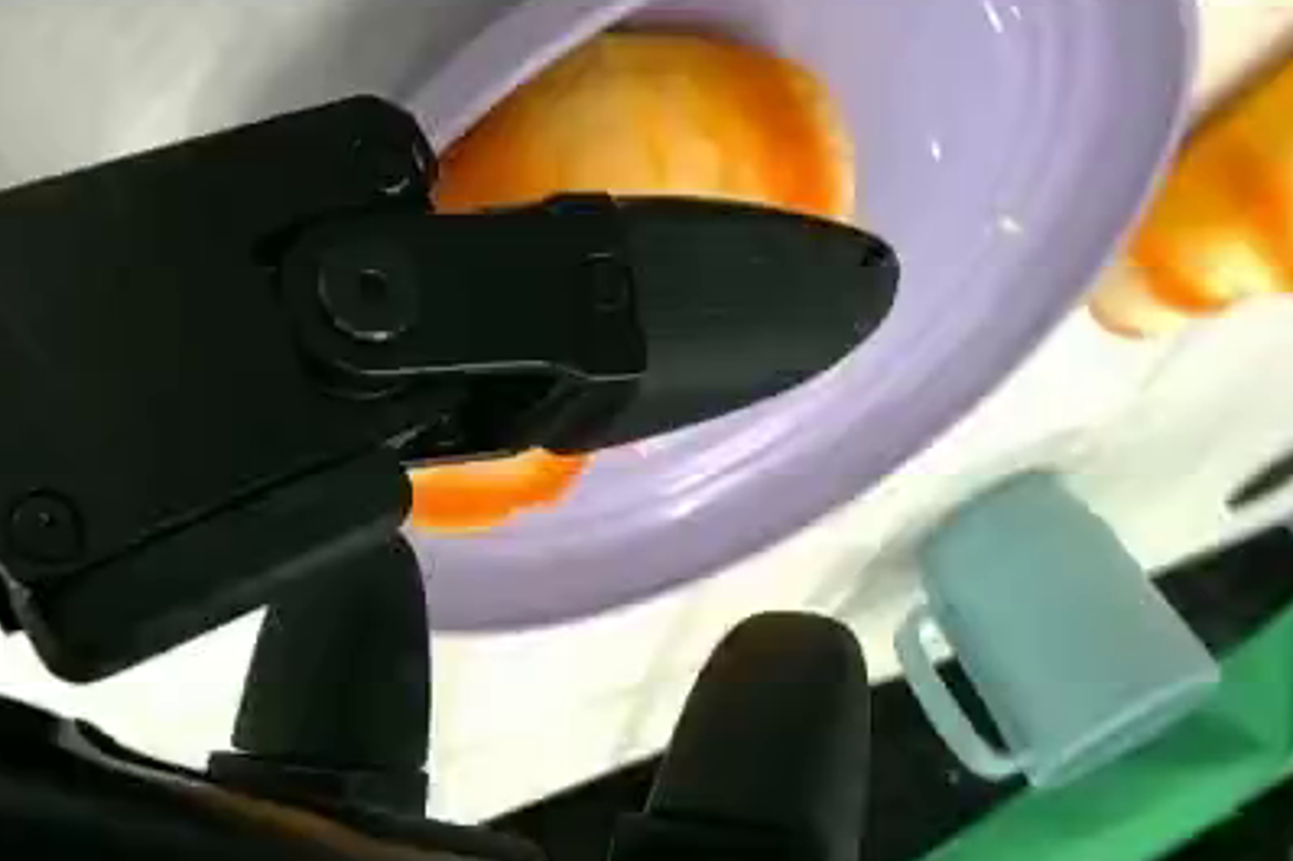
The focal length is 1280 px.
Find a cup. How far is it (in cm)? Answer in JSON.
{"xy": [1076, 651], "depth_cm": 43.6}
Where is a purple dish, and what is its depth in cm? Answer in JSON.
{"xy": [995, 24], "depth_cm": 23.1}
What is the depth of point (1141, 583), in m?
0.45
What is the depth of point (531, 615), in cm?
30.2
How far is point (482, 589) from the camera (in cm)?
29.3
